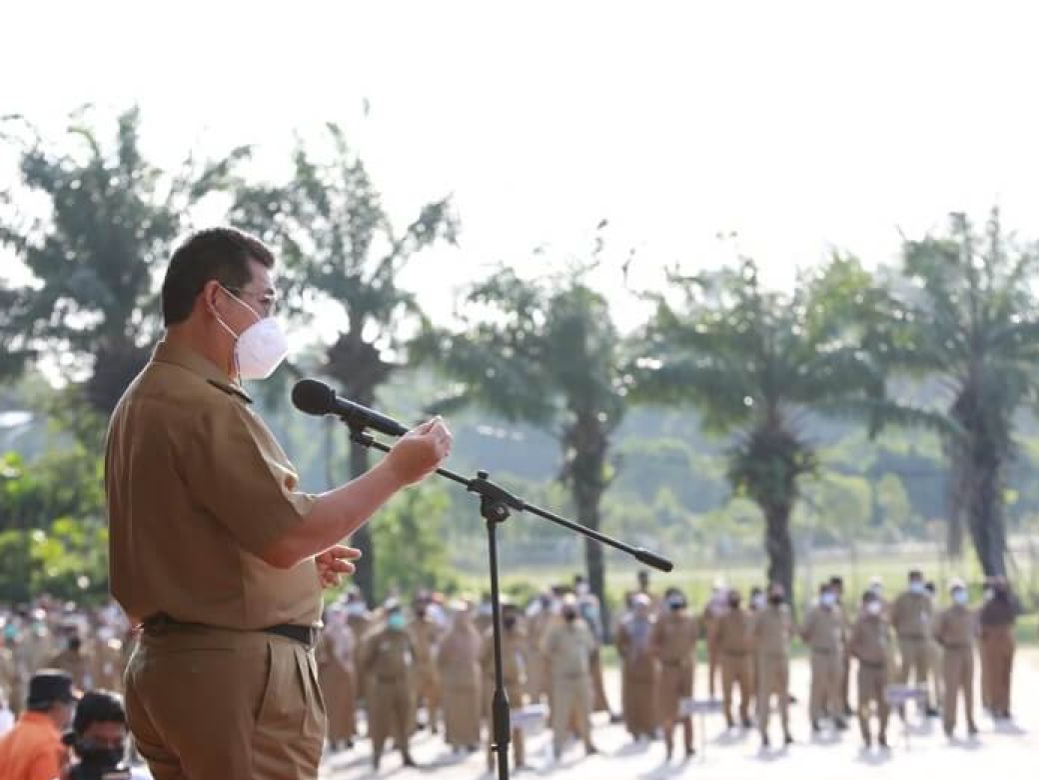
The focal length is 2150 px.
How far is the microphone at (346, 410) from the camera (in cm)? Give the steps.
Edges: (291, 388), (408, 429)
True size across the view ~ 25.9 cm
Size in pixels = sqrt((408 - 291)**2 + (429 - 388)**2) = 124 px
Distance = focal length * true size / size in pixels = 2150 * 25.9 / 124 = 449.1 cm
